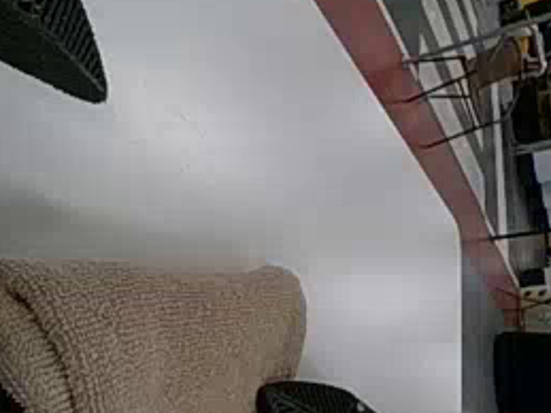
closer to viewer the point at (388, 254) vs the point at (56, 392): The point at (56, 392)
the point at (349, 403) distance to camera: 10.1 inches
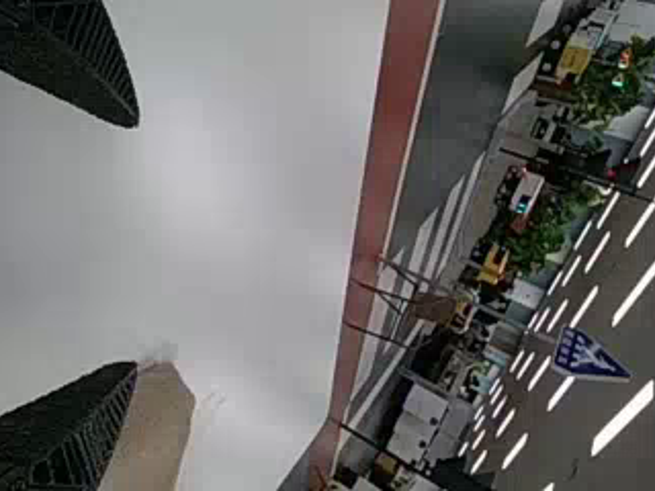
closer to viewer the point at (277, 371) vs the point at (299, 262): The point at (299, 262)
the point at (574, 238) distance to camera: 367.7 inches
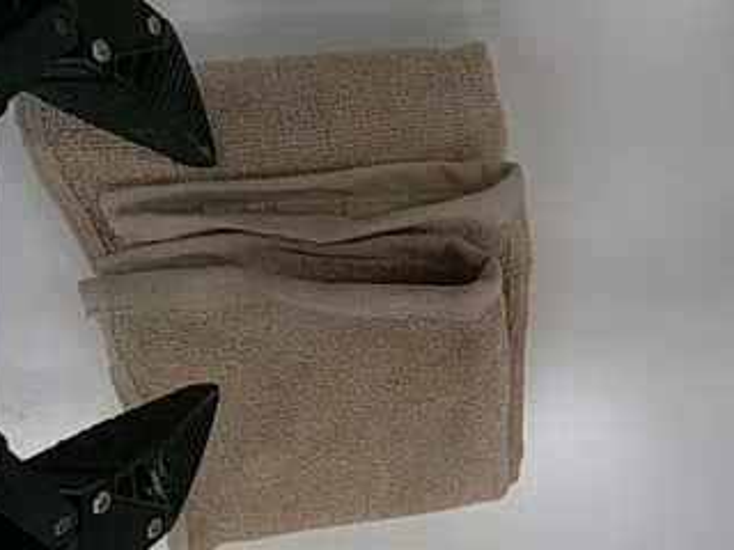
closer to viewer the point at (537, 65) vs the point at (184, 434): The point at (184, 434)
the point at (716, 342) distance to camera: 11.0 inches
